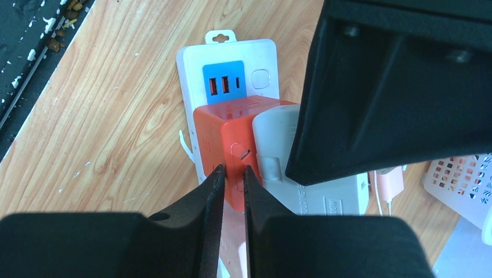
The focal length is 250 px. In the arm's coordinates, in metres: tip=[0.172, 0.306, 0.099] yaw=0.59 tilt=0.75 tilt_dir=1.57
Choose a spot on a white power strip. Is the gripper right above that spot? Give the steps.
White power strip: pixel (255, 51)
Spot straight below the gripper: (202, 144)
Offset right in the picture ≈ 0.043 m
Offset up in the picture ≈ 0.071 m
Picture right, in the arm's axes = (cos(yaw), sin(yaw)) = (cos(0.59), sin(0.59)) = (0.831, 0.556)
Picture up, in the arm's axes = (-sin(yaw), cos(yaw)) = (-0.556, 0.831)
Move = offset right * picture right + offset up * picture up = 0.043 * (0.831, 0.556) + 0.071 * (-0.556, 0.831) = (-0.004, 0.083) m
Target = tip + move = (0.172, 0.306) + (-0.004, 0.083) = (0.168, 0.389) m
Distance to move = sqrt((-0.004)^2 + 0.083^2) = 0.083 m
Lined up (within 0.02 m)? 0.083 >= 0.02, so no
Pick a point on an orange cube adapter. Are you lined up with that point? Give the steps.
Orange cube adapter: pixel (224, 118)
Spot straight below the gripper: (202, 144)
Offset right in the picture ≈ -0.002 m
Offset up in the picture ≈ 0.031 m
Picture right, in the arm's axes = (cos(yaw), sin(yaw)) = (cos(0.59), sin(0.59)) = (0.831, 0.556)
Picture up, in the arm's axes = (-sin(yaw), cos(yaw)) = (-0.556, 0.831)
Move = offset right * picture right + offset up * picture up = -0.002 * (0.831, 0.556) + 0.031 * (-0.556, 0.831) = (-0.019, 0.025) m
Target = tip + move = (0.172, 0.306) + (-0.019, 0.025) = (0.153, 0.331) m
Distance to move = sqrt((-0.019)^2 + 0.025^2) = 0.031 m
Lined up (within 0.02 m)? 0.031 >= 0.02, so no
